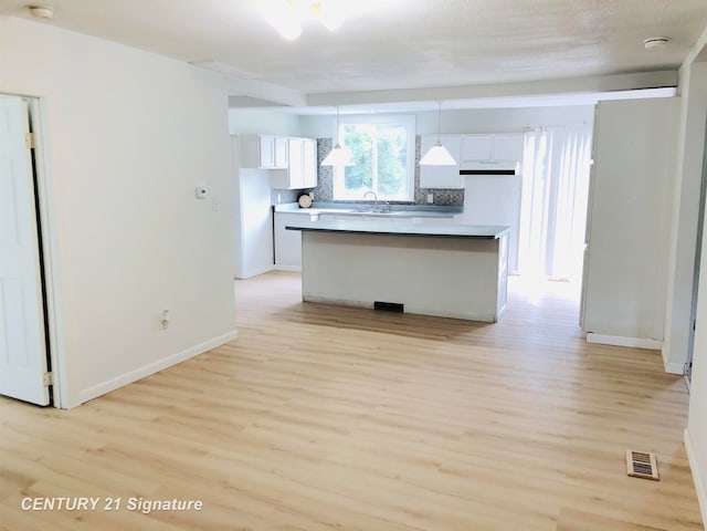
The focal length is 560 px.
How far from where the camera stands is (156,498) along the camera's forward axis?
2.59 m

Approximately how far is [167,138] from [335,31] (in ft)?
5.15

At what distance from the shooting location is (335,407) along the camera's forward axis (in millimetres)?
3582

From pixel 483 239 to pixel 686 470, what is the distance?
294 cm

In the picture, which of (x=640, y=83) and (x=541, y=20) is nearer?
(x=541, y=20)

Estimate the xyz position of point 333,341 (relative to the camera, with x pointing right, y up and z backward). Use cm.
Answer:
(-18, -68, -502)

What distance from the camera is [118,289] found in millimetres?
3840

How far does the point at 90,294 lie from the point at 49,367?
0.51 meters

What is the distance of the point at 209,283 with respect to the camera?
15.4 feet

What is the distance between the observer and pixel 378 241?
6152 millimetres

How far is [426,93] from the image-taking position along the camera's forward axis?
5695mm

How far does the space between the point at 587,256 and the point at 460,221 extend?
10.5 feet

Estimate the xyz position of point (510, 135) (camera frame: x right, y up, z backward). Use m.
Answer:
(2.18, 1.80, -7.77)

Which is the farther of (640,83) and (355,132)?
(355,132)

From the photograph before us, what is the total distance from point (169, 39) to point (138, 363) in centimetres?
223

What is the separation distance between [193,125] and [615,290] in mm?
3749

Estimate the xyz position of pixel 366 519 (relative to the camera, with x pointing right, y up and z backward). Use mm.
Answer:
(55, -1095, -2422)

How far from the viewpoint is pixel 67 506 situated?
253cm

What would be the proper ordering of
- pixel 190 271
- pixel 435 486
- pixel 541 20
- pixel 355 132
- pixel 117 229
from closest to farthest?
1. pixel 435 486
2. pixel 541 20
3. pixel 117 229
4. pixel 190 271
5. pixel 355 132

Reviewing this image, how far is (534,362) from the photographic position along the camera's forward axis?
14.6 feet

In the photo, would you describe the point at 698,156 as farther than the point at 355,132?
No

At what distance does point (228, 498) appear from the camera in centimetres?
258

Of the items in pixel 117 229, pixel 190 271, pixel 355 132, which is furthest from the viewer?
pixel 355 132
